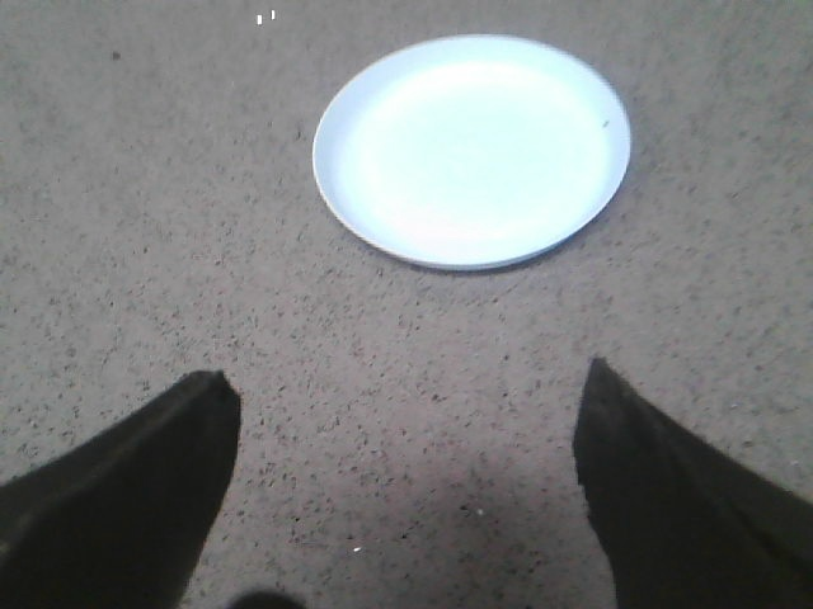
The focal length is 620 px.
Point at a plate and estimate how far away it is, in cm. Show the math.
Pixel: (470, 151)
Edge pixels: (313, 152), (629, 152)
Apparent span = 629 - 313 = 316 px
Actual span: about 18.1 cm
Depth = focal length * actual span / apparent span = 620 * 18.1 / 316 = 35.5 cm
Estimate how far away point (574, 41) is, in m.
0.425
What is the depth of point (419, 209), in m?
0.361
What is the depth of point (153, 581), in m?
0.084
